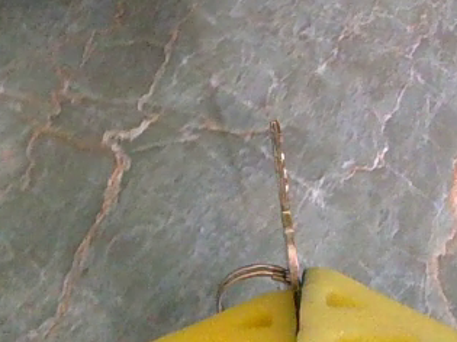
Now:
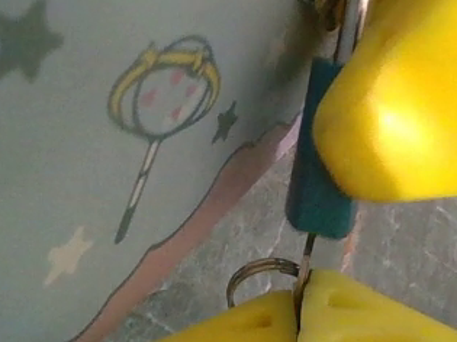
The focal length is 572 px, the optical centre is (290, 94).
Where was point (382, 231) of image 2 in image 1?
out of view
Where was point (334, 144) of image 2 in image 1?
moved
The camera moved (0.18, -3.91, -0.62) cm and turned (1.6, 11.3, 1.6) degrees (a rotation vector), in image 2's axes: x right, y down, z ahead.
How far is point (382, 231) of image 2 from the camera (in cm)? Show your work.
Match in image 1: out of view, so can't triangulate
Estimated depth ~ 22.6 cm
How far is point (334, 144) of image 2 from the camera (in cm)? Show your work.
Match in image 1: it moved, so can't triangulate
Estimated depth ~ 7.4 cm
